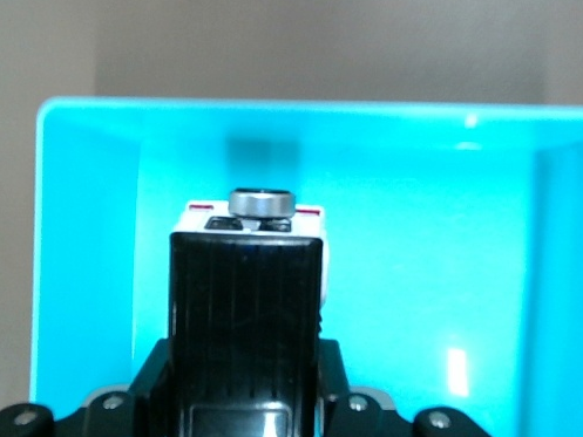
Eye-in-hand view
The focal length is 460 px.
Estimate, in the real 3D scene, the distance from the surface at (197, 74) to the surface at (211, 27). Answer: approx 1.2 inches
Estimate, in the real 3D scene, the distance from the surface at (539, 149) to the surface at (443, 156). Answer: approx 2.2 inches
Estimate, in the real 3D scene, the distance from the surface at (147, 95) to the surface at (364, 62). Answer: approx 5.8 inches
